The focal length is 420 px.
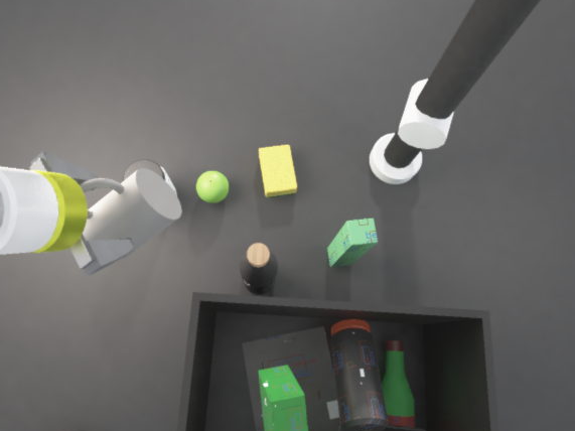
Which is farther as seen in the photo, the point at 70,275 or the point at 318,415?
the point at 70,275

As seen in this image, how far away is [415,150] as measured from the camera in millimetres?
749

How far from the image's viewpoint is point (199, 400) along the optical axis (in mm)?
612

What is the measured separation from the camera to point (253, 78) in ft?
2.970

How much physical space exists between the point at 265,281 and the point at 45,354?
0.421 m

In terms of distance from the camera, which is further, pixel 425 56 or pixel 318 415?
pixel 425 56

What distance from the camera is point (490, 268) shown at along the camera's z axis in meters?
0.815

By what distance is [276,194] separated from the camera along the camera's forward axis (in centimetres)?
81.8

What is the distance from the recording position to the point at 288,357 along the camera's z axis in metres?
0.728

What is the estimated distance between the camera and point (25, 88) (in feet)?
2.840

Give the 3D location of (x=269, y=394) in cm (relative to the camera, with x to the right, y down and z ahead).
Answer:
(-2.1, 20.5, 47.7)

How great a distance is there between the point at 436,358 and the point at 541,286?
0.925 feet

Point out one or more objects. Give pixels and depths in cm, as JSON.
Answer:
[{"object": "bottle", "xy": [258, 269], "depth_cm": 59.0}, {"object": "box", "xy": [351, 242], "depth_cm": 61.4}, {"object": "mug", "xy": [131, 208], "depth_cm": 45.9}, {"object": "sponge", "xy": [277, 171], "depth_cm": 81.0}]

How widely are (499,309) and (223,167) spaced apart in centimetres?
59.9

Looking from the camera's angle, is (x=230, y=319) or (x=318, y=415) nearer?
(x=318, y=415)

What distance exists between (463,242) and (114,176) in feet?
2.297

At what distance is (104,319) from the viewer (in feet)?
2.440

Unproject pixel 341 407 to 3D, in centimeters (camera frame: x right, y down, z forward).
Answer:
(7.6, 26.7, 58.2)
